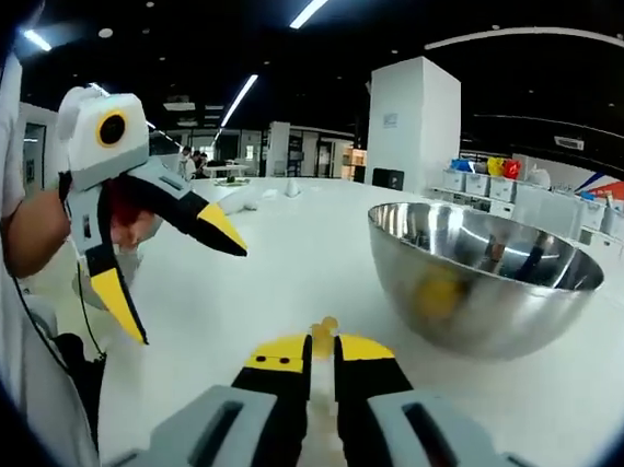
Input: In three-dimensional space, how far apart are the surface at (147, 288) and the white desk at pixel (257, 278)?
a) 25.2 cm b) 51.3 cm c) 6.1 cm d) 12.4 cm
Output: d
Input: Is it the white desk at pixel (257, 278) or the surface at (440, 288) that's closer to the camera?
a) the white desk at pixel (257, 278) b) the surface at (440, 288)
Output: b
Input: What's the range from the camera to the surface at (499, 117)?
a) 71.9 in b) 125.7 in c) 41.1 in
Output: b
